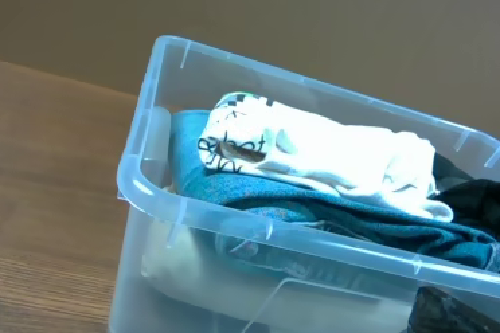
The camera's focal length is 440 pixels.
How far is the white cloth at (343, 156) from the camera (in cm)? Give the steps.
Physical size ≈ 14.5 cm
Edges: (206, 125), (433, 177)
Apparent size = √((433 − 206)² + (177 − 125)²) = 233 px
Distance = focal length × physical size ÷ apparent size = 440 × 14.5 ÷ 233 = 27.4 cm
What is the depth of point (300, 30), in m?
0.564
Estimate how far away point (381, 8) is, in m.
0.551
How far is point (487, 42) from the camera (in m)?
0.579
